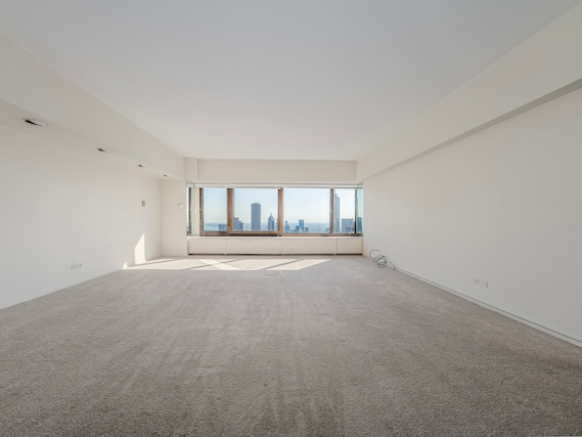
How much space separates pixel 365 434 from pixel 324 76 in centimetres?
337

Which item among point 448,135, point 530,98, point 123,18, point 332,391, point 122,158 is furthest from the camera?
point 122,158

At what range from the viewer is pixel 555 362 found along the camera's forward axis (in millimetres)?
1998

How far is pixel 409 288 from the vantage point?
4098 millimetres

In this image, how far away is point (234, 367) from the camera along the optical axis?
70.5 inches

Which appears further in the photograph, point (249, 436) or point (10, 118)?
point (10, 118)

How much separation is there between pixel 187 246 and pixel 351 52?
657 centimetres

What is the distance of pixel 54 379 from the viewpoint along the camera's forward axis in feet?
5.22

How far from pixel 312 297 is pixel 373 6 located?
11.0 feet

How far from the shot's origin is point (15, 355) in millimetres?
1851

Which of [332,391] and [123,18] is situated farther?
[123,18]

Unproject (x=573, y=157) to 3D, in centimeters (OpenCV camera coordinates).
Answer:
(268, -58, 237)

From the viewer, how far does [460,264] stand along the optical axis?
12.1 feet

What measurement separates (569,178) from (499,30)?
1563 millimetres

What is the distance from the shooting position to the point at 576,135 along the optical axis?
7.71ft

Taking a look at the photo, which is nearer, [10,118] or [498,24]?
[498,24]

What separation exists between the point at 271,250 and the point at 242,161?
296cm

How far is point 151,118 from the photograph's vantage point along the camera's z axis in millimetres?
4074

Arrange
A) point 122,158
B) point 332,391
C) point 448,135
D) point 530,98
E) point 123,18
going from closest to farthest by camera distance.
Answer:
point 332,391 → point 123,18 → point 530,98 → point 448,135 → point 122,158

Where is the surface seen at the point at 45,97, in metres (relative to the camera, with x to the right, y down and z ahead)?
(-2.92, -1.43, 2.63)

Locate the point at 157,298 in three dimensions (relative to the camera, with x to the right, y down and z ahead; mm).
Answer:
(-1969, 1164, 3319)

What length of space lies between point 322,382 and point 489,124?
11.8ft

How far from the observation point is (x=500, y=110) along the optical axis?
2.81 meters
